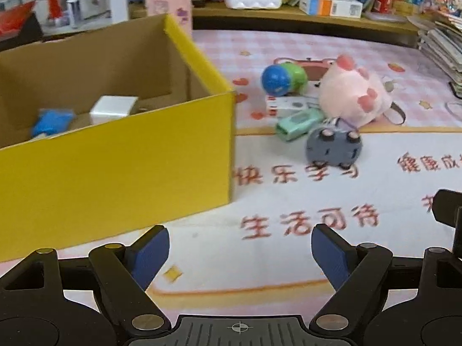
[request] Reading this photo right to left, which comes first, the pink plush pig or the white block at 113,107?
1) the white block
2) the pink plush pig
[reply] 2
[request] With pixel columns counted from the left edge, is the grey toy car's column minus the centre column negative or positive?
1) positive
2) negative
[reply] 1
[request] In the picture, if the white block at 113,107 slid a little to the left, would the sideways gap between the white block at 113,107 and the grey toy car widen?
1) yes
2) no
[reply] 1
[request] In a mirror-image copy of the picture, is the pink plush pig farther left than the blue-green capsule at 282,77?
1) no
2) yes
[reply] 2
